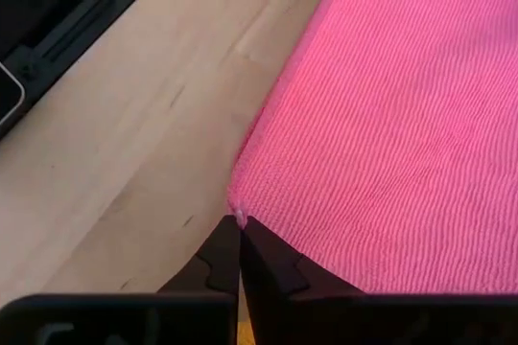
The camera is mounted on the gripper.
The move that takes the tool tip to the pink towel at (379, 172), in its own frame, is 6.3 centimetres to the right, 0.8 centimetres up and 3.5 centimetres forward.
